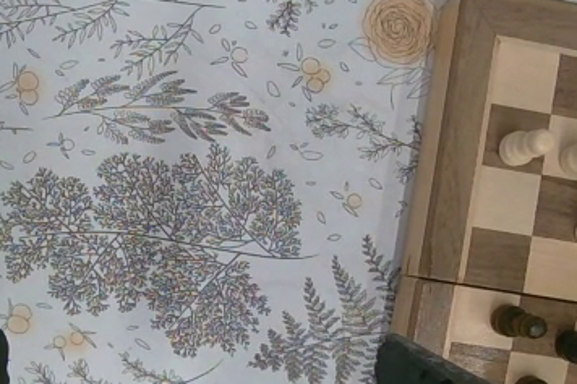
Sideways bump of the dark pawn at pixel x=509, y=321 with the gripper: trailing edge is right or left, camera view?
=> Left
Where would you grab the dark pawn, its left or right side, to pull it in toward the middle of the image?
=> Left
